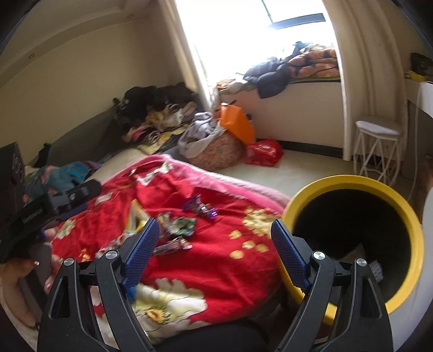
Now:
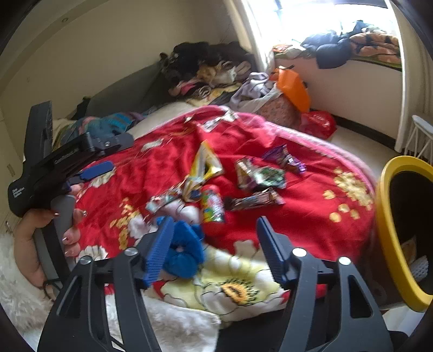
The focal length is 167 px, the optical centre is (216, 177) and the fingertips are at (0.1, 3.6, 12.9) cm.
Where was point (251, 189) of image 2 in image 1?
[167, 238]
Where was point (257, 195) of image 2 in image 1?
[169, 243]
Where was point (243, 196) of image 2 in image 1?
[160, 245]
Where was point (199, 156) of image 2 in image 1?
[131, 213]
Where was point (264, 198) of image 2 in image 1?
[175, 245]
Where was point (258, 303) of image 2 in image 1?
[170, 323]
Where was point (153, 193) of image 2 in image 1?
[102, 245]
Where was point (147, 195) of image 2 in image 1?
[98, 246]
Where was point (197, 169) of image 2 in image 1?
[130, 224]
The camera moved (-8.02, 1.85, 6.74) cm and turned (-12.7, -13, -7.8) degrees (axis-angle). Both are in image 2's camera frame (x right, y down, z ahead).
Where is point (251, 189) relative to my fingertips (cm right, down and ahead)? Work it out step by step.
Match in image 1: (167, 238)
Lens distortion: too large to triangulate
Depth: about 23.1 cm
Right of the camera: about 5.0 cm
Down from the camera: about 1.7 cm
From the fingertips = (right, down, depth) - fingertips = (5.0, 1.7, 23.1) - (0.1, 3.6, 12.9) = (4.9, -1.9, 10.2) cm
Between the fingers? no
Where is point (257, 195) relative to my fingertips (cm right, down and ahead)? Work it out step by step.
Match in image 1: (169, 243)
Lens distortion: too large to triangulate
Depth: about 20.9 cm
Right of the camera: about 5.3 cm
Down from the camera: about 2.3 cm
From the fingertips = (right, down, depth) - fingertips = (5.3, 2.3, 20.9) - (0.1, 3.6, 12.9) = (5.2, -1.3, 8.0) cm
Between the fingers? no
